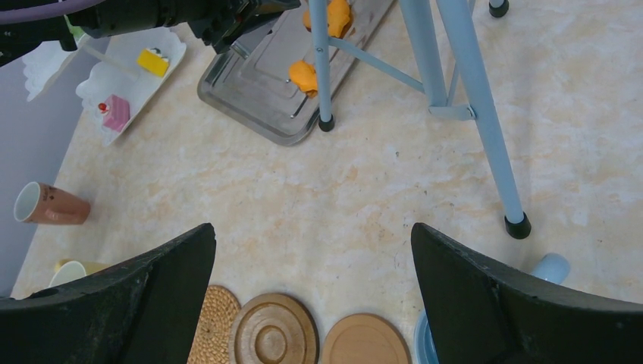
The brown cup at <45, 205> — how wide is it in reality, in mm? Roughly is fine. -> 61 millimetres
